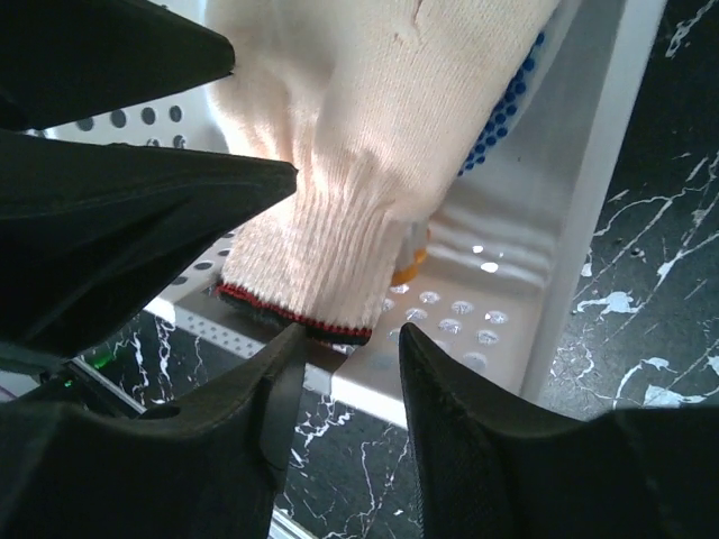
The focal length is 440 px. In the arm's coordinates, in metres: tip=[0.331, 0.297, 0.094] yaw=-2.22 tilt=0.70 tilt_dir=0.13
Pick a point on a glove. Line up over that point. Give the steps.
Glove: at (373, 94)
Going straight down, the gripper lands at: (352, 332)
Gap right in the picture ~ -0.001 m
Gap up in the picture ~ 0.074 m
Picture right, in the arm's axes = (cos(yaw), sin(yaw)) = (cos(-2.22), sin(-2.22)) = (-0.605, -0.797)
Picture up, in the arm's axes = (-sin(yaw), cos(yaw)) = (0.797, -0.605)
Move = gap right * picture right + gap up * picture up = -0.001 * (-0.605, -0.797) + 0.074 * (0.797, -0.605) = (0.060, -0.044) m
Goal = tip + move = (0.331, 0.297) + (0.060, -0.044) = (0.391, 0.253) m
Distance to move = sqrt(0.060**2 + (-0.044)**2) = 0.074 m
Lined up already (within 0.02 m)? 0.074 >= 0.02, so no
